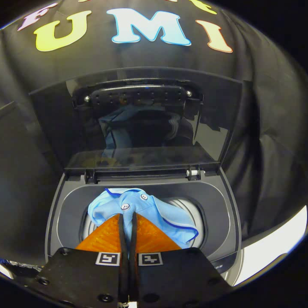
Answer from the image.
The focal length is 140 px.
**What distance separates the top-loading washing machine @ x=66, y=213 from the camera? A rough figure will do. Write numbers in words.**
Two hundred thirty-five millimetres.

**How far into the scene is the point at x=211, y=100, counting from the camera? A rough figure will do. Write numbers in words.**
One hundred ninety-four millimetres.

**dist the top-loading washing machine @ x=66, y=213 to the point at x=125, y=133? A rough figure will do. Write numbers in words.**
Two hundred thirty-nine millimetres.

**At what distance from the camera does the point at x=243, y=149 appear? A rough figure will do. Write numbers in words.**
Eight hundred seventy-two millimetres.

